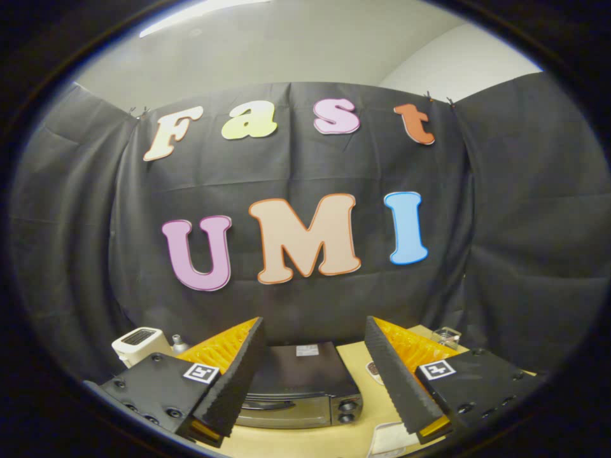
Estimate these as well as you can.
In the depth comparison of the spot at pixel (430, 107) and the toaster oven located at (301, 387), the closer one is the toaster oven located at (301, 387).
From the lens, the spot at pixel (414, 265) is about 73.6 centimetres away.
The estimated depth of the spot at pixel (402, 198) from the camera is 74.8 centimetres.
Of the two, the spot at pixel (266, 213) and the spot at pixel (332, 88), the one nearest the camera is the spot at pixel (266, 213).
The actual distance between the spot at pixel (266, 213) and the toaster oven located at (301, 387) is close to 58.6 centimetres.
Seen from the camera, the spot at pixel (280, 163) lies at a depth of 73.4 centimetres.
